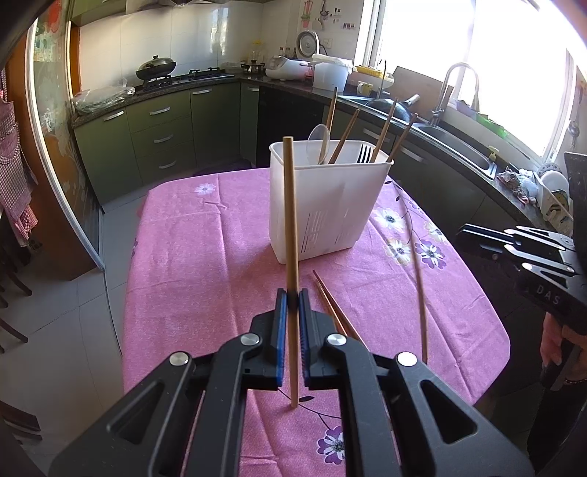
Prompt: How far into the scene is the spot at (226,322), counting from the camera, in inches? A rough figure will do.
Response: about 10 inches

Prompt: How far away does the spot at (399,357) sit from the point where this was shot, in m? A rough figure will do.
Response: about 0.06 metres

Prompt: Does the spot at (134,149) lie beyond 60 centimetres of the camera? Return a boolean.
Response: true

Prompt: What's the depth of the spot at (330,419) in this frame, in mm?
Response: about 181 millimetres

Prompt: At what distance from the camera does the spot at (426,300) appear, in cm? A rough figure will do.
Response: about 29 centimetres

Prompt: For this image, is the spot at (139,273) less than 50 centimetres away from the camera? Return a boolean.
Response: true

